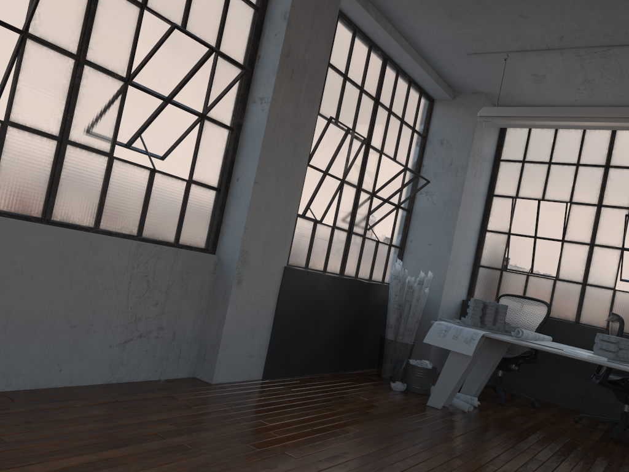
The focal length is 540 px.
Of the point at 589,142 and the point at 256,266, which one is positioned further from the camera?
the point at 589,142

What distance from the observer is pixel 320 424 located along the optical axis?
11.0ft

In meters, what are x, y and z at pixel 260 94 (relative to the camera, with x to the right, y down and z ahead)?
(-0.39, -1.13, 3.93)

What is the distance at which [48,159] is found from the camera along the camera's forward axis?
2902 mm

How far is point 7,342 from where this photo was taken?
9.18 feet

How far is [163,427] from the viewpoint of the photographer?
2.77 m

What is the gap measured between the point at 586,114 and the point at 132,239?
12.3 feet

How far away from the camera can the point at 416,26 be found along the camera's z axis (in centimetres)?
494

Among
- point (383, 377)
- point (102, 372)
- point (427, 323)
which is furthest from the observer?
point (427, 323)

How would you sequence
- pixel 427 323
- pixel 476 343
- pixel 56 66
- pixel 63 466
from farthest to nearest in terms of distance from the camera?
pixel 427 323, pixel 476 343, pixel 56 66, pixel 63 466

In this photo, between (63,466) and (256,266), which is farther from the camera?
(256,266)

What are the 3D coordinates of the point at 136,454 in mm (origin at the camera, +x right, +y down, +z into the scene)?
(-780, 888, 2381)

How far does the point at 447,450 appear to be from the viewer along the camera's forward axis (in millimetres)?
3399

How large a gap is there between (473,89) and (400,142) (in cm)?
106

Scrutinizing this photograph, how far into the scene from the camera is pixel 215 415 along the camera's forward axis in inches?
124

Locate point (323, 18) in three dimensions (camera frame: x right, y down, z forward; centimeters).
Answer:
(7, -179, 419)

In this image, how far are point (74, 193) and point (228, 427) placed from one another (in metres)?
1.56

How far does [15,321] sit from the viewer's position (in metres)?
2.81

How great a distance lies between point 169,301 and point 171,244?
1.25 ft

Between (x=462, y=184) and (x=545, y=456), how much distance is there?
328 cm

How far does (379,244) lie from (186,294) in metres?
2.80

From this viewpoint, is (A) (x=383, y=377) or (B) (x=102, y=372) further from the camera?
(A) (x=383, y=377)

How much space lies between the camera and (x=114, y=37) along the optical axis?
310 centimetres
